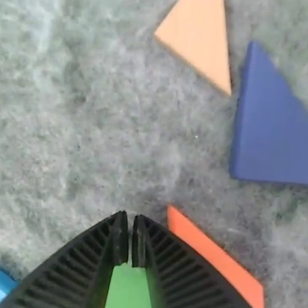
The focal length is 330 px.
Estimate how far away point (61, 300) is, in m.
0.084
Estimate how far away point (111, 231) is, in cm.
11.1
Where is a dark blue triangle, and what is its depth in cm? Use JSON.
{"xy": [277, 130], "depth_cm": 11.9}
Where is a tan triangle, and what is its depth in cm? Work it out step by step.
Position in the image: (198, 35)
Edge pixels: (169, 47), (227, 43)
Apparent span = √((227 − 169)² + (47 − 43)²) = 58 px
True span ≈ 2.0 cm
Depth = focal length × true span ÷ apparent span = 330 × 2.0 ÷ 58 = 11.4 cm
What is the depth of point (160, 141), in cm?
12.6
